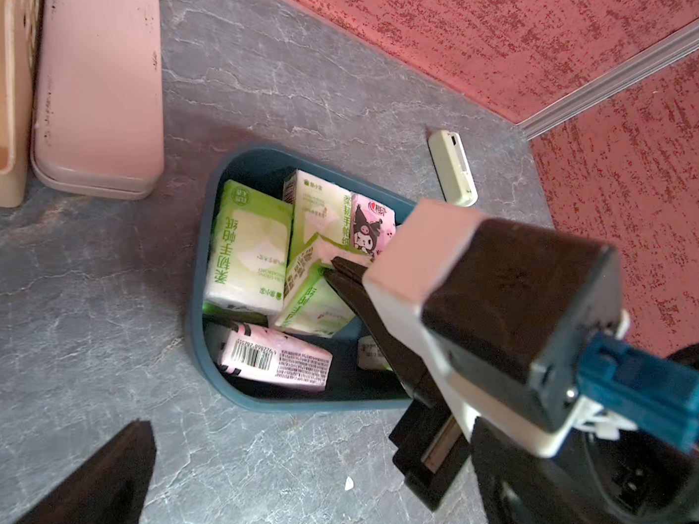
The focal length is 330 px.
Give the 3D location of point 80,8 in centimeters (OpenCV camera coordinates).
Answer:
(-17.9, -15.8, 19.6)

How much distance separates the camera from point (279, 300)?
0.211 meters

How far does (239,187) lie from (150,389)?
0.433ft

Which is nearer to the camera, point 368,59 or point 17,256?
point 17,256

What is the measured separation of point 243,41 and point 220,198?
0.204 m

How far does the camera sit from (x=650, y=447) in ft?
0.445

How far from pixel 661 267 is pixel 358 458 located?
675 millimetres

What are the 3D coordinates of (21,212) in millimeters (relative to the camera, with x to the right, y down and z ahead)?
(-195, -27, 176)

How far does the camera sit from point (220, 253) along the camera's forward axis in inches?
7.57

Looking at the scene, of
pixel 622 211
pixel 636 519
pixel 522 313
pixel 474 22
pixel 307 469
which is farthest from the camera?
pixel 622 211

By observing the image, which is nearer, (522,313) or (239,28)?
(522,313)

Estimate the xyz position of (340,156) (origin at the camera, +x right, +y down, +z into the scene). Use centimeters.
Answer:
(-1.2, -11.0, 36.8)

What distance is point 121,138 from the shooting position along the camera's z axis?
0.196m

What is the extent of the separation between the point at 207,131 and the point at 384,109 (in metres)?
0.261

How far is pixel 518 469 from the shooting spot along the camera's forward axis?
0.082 m

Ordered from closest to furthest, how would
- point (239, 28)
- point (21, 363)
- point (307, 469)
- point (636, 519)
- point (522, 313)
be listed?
point (522, 313) < point (636, 519) < point (21, 363) < point (307, 469) < point (239, 28)

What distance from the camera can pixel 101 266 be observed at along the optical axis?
0.198 metres

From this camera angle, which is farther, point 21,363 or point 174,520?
point 174,520

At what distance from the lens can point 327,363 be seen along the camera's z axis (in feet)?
0.741

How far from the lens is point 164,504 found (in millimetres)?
193

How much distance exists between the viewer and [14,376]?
6.34 inches

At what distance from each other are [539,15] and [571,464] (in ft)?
2.016

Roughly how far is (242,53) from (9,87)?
0.225 m
